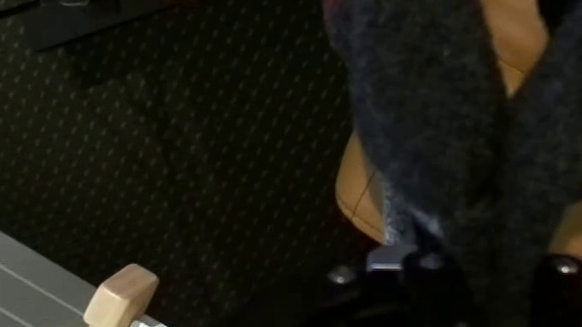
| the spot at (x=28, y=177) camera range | 1.214 m |
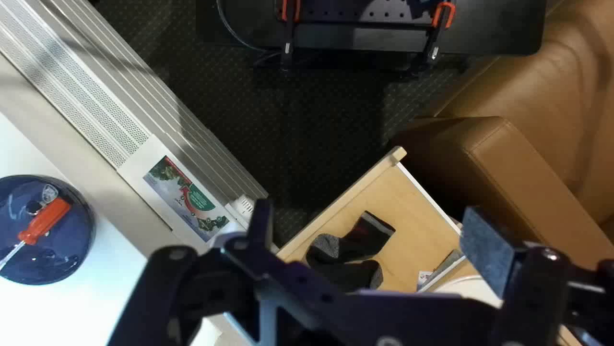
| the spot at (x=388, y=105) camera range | 1.362 m |
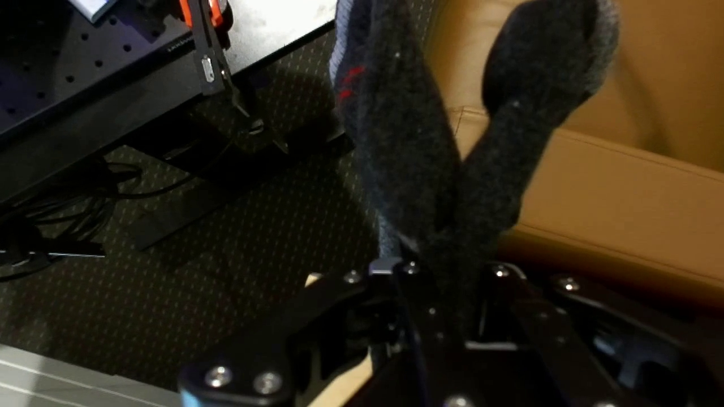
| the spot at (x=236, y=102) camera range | 0.337 m |
